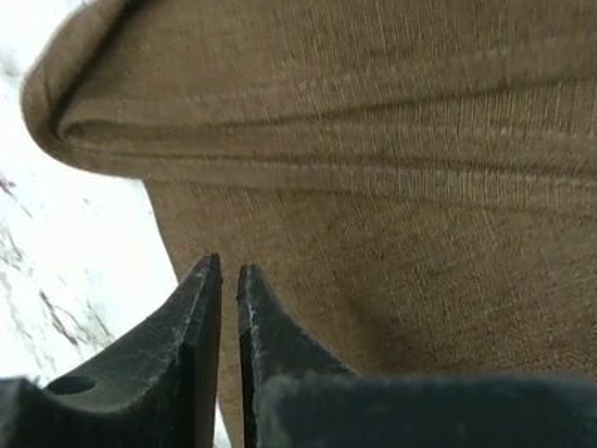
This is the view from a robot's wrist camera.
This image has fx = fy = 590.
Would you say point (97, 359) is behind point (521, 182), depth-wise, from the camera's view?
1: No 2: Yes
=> 1
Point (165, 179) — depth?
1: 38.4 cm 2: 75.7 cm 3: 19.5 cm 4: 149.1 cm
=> 3
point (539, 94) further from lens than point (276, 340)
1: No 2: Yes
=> 2
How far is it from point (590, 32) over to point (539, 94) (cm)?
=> 1.8 cm.
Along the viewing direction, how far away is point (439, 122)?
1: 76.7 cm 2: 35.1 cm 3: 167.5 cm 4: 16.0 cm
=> 4
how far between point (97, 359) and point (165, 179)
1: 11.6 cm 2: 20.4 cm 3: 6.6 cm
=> 1
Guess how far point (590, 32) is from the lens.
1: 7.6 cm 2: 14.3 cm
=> 2
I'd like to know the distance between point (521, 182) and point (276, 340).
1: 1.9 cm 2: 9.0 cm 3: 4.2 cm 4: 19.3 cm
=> 2
